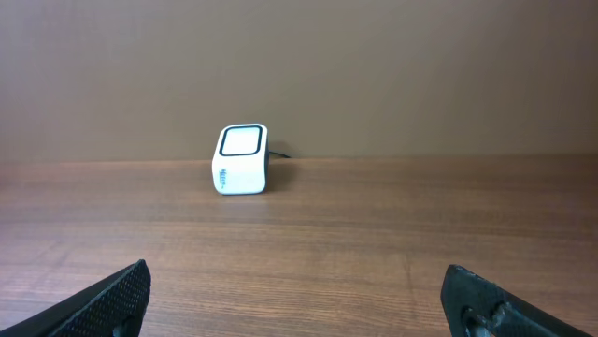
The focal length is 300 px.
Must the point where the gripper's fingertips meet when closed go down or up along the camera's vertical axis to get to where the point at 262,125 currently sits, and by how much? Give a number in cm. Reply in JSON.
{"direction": "up", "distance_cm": 11.2}

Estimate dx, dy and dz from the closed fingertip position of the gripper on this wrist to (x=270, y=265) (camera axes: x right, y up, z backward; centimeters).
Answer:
(-3.0, -8.2, -26.5)

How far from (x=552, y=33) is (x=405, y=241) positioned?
0.419m

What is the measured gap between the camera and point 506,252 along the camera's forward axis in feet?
1.153

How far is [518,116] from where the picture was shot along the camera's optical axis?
54.2 centimetres

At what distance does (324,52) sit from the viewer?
537mm

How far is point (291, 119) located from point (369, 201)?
0.763 ft

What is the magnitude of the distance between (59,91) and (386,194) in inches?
27.61

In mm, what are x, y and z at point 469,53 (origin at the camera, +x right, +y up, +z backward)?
(292, 191, -506)

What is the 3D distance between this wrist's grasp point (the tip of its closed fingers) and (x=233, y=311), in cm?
24.6

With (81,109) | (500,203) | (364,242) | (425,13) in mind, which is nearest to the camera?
(364,242)

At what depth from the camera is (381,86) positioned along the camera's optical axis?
550 millimetres

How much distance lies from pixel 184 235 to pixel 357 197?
266 millimetres

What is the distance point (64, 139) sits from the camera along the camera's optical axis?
698 millimetres

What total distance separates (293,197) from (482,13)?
1.381ft

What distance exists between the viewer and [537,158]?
1.834 ft

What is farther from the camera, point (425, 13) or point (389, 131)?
point (389, 131)

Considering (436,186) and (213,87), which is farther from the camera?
(213,87)

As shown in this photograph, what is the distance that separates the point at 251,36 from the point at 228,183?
26.6 cm

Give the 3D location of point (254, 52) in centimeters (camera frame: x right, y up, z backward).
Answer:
(-7.6, 20.9, -55.3)

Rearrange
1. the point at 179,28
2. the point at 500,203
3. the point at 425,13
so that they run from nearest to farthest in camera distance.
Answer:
1. the point at 500,203
2. the point at 425,13
3. the point at 179,28

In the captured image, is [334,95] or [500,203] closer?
[500,203]

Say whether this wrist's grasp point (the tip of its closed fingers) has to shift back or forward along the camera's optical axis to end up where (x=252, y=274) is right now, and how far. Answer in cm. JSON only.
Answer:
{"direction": "forward", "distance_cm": 25.3}

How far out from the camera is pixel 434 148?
591mm

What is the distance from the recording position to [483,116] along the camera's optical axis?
550mm

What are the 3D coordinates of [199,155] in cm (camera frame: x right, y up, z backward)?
(-21.4, 2.5, -66.9)

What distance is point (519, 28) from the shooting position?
48.0cm
